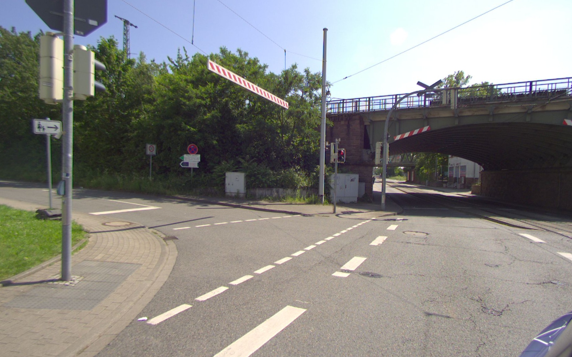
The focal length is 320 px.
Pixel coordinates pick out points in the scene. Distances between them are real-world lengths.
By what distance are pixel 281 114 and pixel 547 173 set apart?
21177 mm

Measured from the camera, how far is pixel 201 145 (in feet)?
63.8

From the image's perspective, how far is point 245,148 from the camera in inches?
772

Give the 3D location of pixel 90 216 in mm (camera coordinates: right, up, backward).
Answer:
(-5796, -1087, -9539)

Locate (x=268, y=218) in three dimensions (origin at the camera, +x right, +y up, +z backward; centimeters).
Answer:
(-65, -140, -1186)

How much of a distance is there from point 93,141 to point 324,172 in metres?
18.3

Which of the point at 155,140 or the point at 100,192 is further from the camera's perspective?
the point at 155,140

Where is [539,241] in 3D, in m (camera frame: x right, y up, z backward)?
(6.60, -1.59, -8.44)

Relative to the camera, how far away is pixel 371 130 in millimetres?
22142

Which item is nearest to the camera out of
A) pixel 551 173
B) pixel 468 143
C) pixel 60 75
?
pixel 60 75

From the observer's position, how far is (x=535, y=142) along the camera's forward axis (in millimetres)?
22327

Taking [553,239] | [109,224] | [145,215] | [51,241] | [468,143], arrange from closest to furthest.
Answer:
[51,241] < [109,224] < [553,239] < [145,215] < [468,143]

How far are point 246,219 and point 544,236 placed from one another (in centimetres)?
888

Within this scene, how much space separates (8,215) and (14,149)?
99.9ft

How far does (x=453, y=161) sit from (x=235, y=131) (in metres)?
51.4

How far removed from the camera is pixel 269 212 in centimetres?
1378

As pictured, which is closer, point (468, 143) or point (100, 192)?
point (100, 192)

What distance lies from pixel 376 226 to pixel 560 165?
20.7 metres

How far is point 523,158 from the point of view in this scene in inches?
1128

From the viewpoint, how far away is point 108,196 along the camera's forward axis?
16785mm

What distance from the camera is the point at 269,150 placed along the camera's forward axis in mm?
20021

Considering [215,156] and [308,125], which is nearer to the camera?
[215,156]

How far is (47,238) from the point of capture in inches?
226
